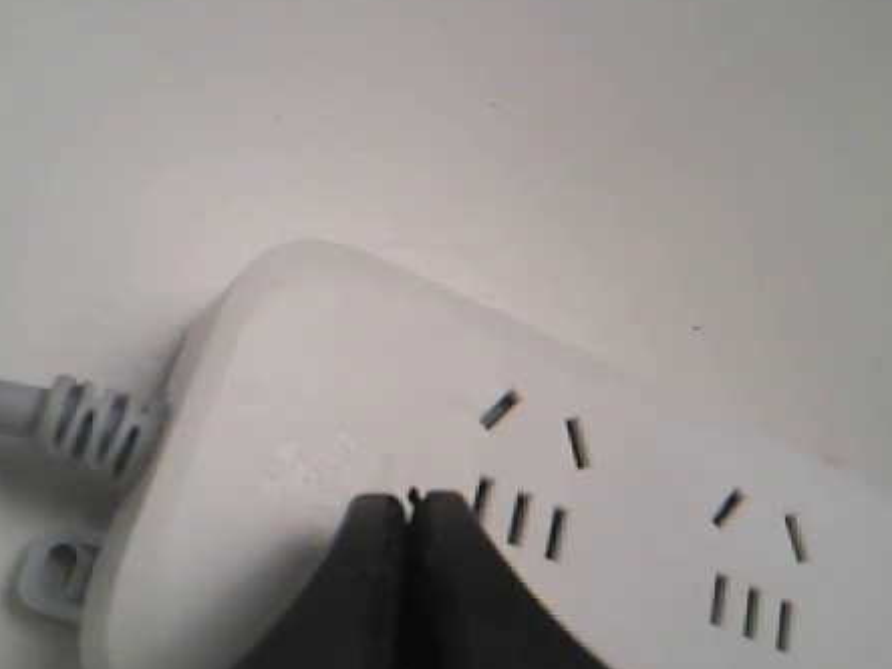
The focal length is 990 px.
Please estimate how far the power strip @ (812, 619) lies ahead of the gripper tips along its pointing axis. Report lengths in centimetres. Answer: 3.4 centimetres along the approach axis.
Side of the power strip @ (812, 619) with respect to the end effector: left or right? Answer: My answer: right.
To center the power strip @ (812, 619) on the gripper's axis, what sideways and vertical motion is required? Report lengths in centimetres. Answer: You'd move 6.5 centimetres to the right and 2.6 centimetres down.
